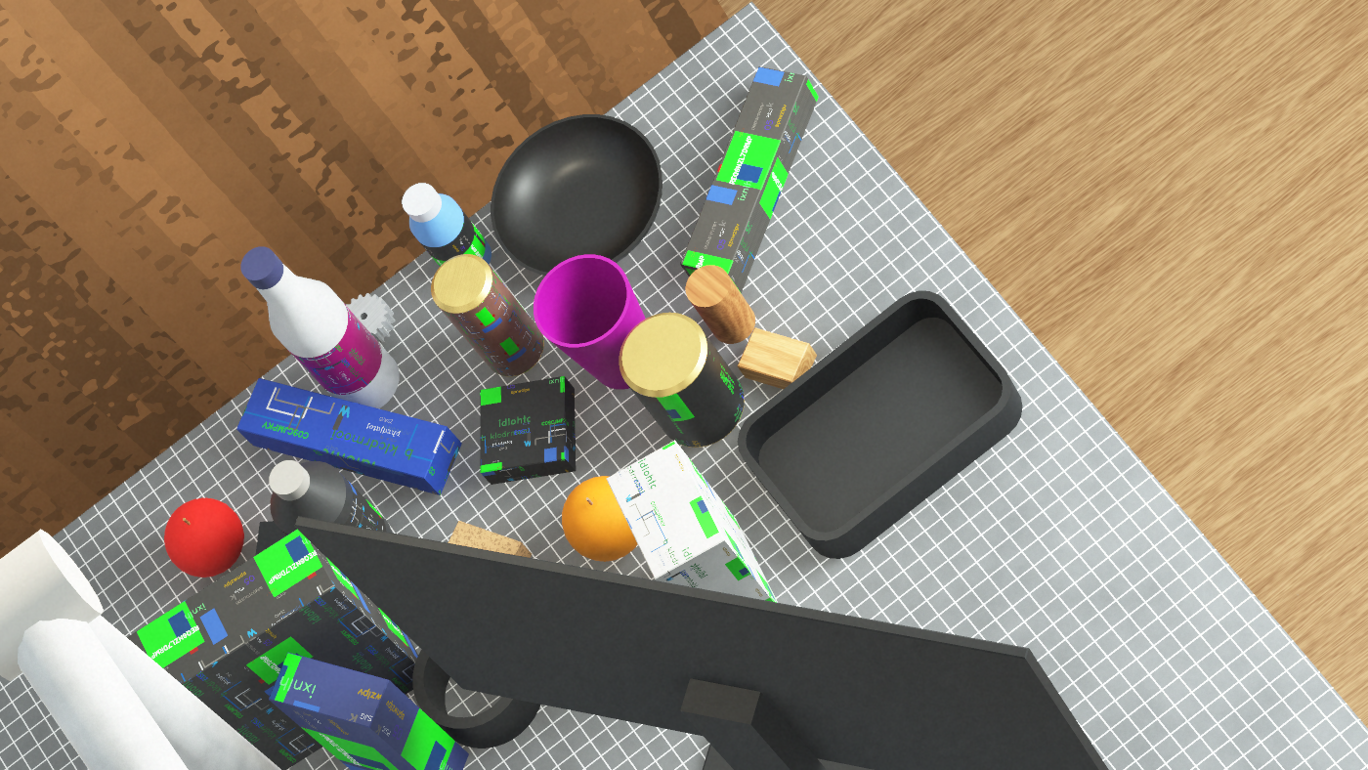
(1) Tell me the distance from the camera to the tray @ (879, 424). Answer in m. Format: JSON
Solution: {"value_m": 3.18}
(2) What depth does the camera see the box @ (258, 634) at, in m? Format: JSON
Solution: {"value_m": 3.04}
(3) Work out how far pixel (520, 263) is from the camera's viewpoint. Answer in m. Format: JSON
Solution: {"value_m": 3.30}
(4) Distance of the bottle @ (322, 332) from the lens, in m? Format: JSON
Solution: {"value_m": 3.21}
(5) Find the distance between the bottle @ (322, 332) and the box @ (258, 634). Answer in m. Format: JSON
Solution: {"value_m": 0.29}
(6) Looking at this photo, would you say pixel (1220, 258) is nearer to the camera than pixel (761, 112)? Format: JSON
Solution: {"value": false}
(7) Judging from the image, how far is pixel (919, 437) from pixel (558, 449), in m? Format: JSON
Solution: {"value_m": 0.30}
